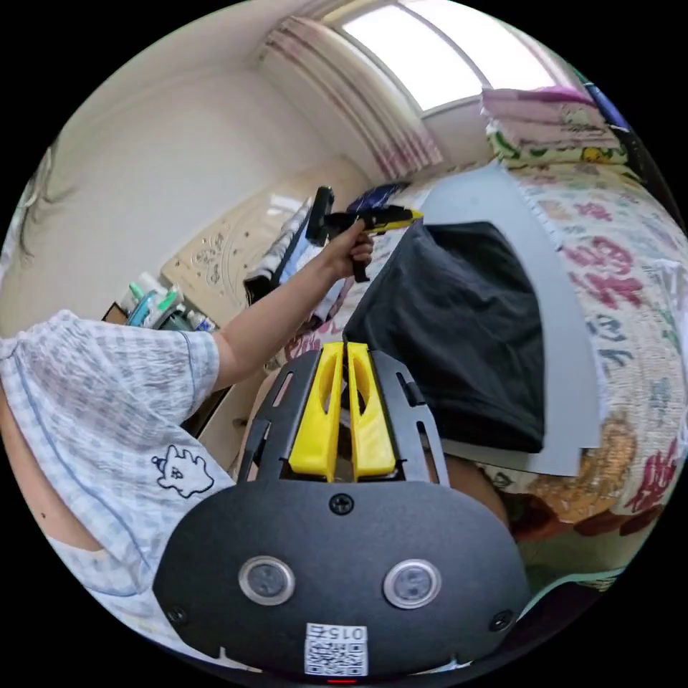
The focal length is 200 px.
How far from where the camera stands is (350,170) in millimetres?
2206

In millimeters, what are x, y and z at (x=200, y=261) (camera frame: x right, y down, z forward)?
(-1190, -751, 1398)

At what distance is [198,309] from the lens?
4.638 feet

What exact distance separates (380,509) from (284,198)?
2.472 m

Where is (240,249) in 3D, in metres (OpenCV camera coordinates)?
(-0.891, -0.905, 1.565)

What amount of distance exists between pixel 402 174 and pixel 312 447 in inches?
122.26

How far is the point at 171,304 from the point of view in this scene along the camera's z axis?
1019mm

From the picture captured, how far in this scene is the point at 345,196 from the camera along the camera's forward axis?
84.70 inches

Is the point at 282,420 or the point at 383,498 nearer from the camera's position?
the point at 383,498

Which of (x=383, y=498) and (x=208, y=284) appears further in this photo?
(x=208, y=284)

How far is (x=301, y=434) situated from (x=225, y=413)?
1171 millimetres

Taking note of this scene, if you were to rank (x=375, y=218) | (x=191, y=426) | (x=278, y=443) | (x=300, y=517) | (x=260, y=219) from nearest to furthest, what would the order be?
(x=300, y=517) → (x=278, y=443) → (x=375, y=218) → (x=191, y=426) → (x=260, y=219)

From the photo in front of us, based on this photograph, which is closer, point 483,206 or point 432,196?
point 483,206

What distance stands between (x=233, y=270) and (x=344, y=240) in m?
1.613

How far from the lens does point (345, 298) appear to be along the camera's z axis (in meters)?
0.883

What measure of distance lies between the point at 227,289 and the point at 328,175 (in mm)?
1965

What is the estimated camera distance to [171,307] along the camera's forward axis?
3.375 feet

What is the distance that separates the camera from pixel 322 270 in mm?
342

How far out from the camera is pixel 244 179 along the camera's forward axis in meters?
1.532

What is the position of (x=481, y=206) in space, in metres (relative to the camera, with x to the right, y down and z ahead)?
(0.695, -0.703, 0.696)

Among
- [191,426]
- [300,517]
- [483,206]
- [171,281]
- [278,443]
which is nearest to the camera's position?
[300,517]

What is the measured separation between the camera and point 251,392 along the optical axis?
1091mm
